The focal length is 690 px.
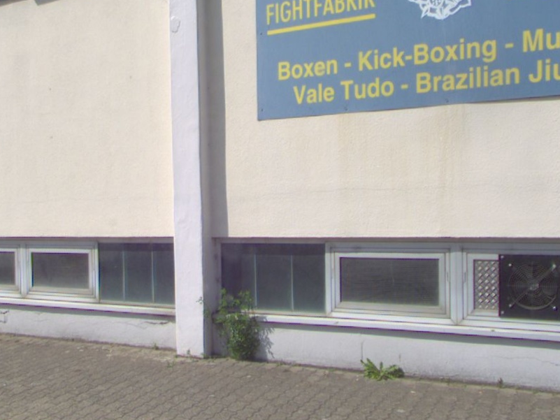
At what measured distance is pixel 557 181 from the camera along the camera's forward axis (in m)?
4.97

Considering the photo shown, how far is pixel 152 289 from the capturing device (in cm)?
625

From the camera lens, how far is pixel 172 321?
6.14 metres

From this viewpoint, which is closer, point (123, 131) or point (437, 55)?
point (437, 55)

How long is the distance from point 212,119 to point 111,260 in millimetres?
1635

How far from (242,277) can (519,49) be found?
2.69m

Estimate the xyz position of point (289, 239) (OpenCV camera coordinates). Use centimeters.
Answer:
(6, 23, 569)

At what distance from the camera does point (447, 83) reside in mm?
5194

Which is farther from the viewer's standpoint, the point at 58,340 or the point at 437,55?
the point at 58,340

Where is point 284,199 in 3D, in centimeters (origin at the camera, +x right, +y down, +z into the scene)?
(2, -8, 572)

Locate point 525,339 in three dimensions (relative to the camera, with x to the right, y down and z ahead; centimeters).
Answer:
(167, 86, 502)

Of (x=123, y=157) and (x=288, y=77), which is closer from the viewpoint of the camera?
(x=288, y=77)

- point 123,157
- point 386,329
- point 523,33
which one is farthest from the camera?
point 123,157

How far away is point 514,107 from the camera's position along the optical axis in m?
5.06

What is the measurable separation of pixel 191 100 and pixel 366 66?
148 centimetres

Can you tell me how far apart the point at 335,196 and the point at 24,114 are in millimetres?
3425

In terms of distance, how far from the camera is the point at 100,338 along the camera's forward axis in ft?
21.2

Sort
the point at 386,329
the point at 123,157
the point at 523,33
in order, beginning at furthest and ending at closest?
the point at 123,157 → the point at 386,329 → the point at 523,33

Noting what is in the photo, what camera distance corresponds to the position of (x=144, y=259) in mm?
6278

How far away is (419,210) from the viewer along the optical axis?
5314mm

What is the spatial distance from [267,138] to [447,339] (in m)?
2.06

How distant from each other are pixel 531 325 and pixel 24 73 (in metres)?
5.15

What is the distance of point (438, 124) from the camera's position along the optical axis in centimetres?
526
